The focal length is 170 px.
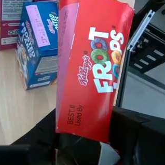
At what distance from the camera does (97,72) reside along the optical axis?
74mm

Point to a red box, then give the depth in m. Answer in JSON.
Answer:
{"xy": [93, 66], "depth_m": 0.074}

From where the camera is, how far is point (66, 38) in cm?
7.4

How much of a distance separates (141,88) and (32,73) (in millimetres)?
1763

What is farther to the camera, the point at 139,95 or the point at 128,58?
the point at 139,95

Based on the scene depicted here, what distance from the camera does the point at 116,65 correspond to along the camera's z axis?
7.7cm

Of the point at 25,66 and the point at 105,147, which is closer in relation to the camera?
the point at 105,147

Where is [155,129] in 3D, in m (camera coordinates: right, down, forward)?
(0.022, 0.014, 0.052)

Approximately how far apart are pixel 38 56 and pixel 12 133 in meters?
0.137

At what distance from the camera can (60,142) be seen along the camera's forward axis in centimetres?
7.2

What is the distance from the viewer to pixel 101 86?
0.074 metres

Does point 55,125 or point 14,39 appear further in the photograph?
point 14,39

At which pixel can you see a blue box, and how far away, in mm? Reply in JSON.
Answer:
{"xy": [39, 42], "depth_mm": 174}

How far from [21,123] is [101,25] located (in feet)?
0.736

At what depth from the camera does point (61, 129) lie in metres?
0.072

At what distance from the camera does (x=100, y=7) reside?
0.247ft

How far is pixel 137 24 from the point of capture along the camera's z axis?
69.2 cm

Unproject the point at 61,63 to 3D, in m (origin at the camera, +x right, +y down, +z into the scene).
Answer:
(-0.009, -0.008, 0.075)
